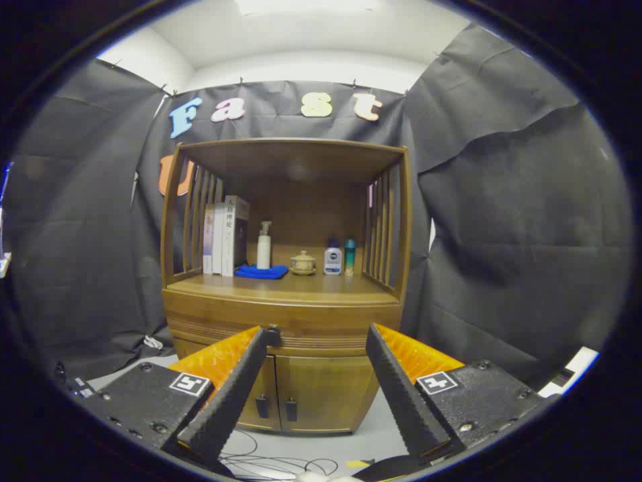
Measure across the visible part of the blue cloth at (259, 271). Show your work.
True size ≈ 15.6 cm
Endpoints: (236, 271), (286, 272)
Size in pixels = √((286 − 236)² + (272 − 271)²) = 50 px
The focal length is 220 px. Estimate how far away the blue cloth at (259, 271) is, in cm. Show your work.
Distance from the camera = focal length × true size ÷ size in pixels = 220 × 15.6 ÷ 50 = 68.6 cm
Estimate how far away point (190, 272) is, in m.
0.534
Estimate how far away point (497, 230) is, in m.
0.559
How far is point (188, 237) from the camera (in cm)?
56.0
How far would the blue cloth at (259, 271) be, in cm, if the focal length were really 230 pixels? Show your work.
Distance from the camera = focal length × true size ÷ size in pixels = 230 × 15.6 ÷ 50 = 71.8 cm
